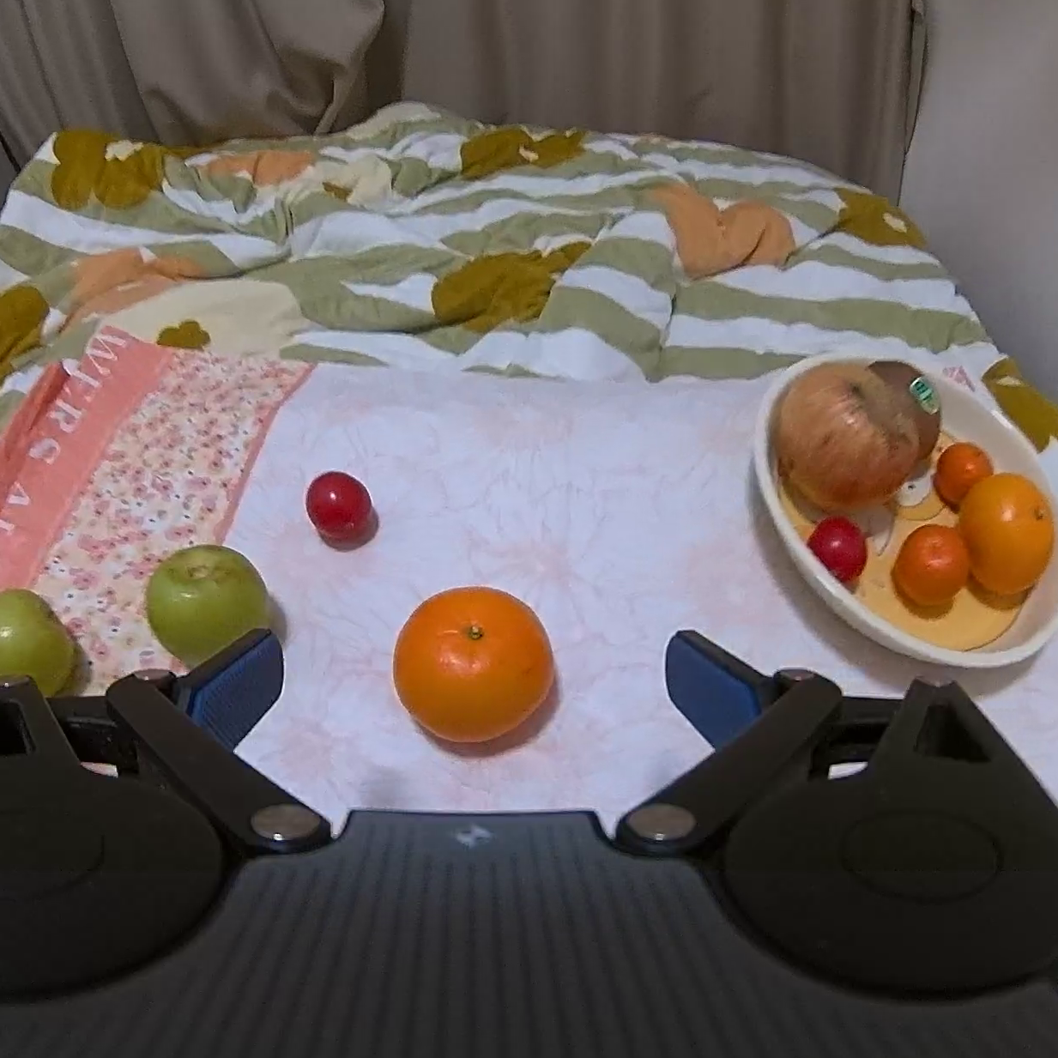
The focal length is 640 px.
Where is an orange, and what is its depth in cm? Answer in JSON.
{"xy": [474, 656], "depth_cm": 21.2}
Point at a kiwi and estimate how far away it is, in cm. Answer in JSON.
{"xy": [899, 374], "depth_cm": 28.8}
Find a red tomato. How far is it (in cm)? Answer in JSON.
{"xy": [837, 541], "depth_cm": 24.3}
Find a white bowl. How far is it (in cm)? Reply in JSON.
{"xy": [970, 420], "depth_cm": 29.5}
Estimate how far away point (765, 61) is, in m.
1.026
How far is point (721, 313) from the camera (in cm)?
72.6
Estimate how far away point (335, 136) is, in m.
1.107
